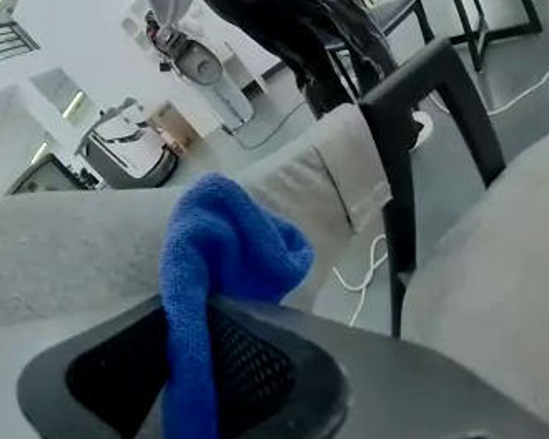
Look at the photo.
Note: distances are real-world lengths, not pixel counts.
How far apart, point to point, are point 395,261 and point 103,55?
149.6 inches
how far point 132,315 from point 65,103
181.9 inches
What's the depth of point 185,271 in this frame?
3.8 inches
Which lies at a shorter distance from the camera: point 7,4 or point 395,261?
Point 395,261
Point 132,315 and point 103,55: which one is nearer to the camera?
Point 132,315
Which is the more faraway one, point 65,103 or point 281,340?
Point 65,103
Using depth, how far is point 185,271 from point 281,340?
1.8 inches
